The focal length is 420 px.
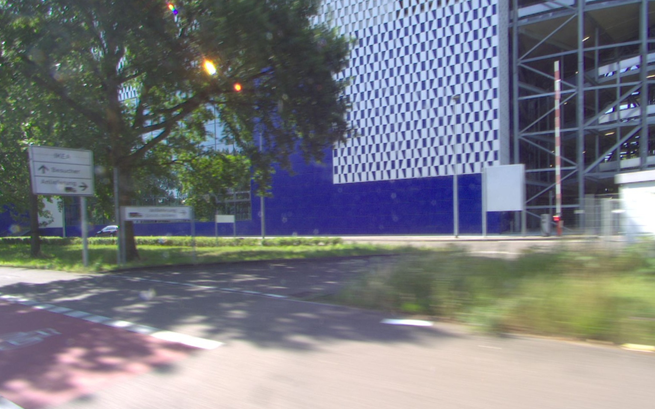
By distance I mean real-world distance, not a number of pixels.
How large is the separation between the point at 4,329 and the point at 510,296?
7298 millimetres

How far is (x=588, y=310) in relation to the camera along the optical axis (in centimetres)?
436

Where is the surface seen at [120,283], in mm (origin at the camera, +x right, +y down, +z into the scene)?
(-4896, 1836, 10300)

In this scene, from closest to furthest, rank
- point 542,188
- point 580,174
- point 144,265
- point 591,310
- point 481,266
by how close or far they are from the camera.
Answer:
point 591,310, point 481,266, point 144,265, point 580,174, point 542,188

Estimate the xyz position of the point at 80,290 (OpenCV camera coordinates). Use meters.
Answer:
(-5.44, 1.85, 9.64)

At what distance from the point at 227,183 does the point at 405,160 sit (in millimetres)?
17426

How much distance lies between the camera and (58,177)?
528 inches

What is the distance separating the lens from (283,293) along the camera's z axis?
26.6 feet

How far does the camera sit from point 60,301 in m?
8.57

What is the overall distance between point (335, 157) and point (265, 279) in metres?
30.0

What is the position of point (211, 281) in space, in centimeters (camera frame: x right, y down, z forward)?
(-270, 175, 1002)

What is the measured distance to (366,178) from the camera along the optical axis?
37443 millimetres

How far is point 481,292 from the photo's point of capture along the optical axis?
17.5 feet

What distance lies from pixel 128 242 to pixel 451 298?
14.1m

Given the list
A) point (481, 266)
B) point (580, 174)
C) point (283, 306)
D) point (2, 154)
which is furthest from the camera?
point (580, 174)

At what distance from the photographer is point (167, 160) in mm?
21513

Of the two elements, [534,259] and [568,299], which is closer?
[568,299]

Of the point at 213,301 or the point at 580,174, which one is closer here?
the point at 213,301

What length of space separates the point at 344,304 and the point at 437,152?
29198 millimetres

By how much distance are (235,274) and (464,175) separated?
25653 mm

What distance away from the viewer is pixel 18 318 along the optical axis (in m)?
7.18

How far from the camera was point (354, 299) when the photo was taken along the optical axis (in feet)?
22.5

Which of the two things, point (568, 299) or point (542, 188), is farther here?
point (542, 188)
